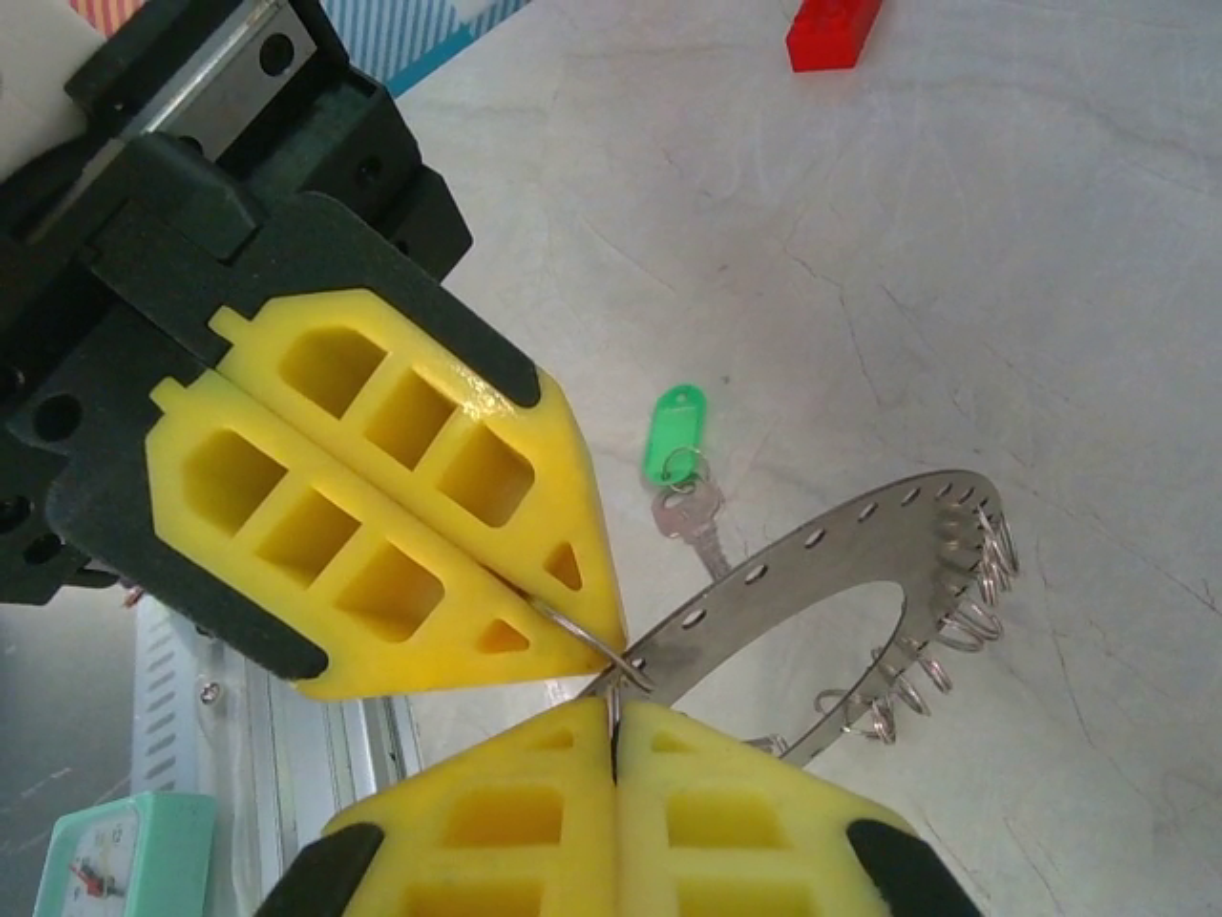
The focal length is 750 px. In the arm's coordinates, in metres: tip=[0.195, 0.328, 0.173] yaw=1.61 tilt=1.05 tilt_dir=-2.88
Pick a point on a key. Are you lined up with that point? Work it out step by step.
Key: pixel (684, 514)
Going straight down, the gripper lands at: (817, 842)
Error right in the picture ≈ -0.032 m
Error up in the picture ≈ 0.115 m
Picture right, in the arm's axes = (cos(yaw), sin(yaw)) = (cos(1.61), sin(1.61)) = (-0.039, 0.999)
Picture up, in the arm's axes = (-sin(yaw), cos(yaw)) = (-0.999, -0.039)
Move = error right * picture right + error up * picture up = -0.032 * (-0.039, 0.999) + 0.115 * (-0.999, -0.039) = (-0.114, -0.036) m
New position = tip + move = (0.195, 0.328) + (-0.114, -0.036) = (0.081, 0.292) m
Length of the move = sqrt((-0.114)^2 + (-0.036)^2) = 0.120 m
Lined up (within 0.02 m)? 0.120 >= 0.02, so no
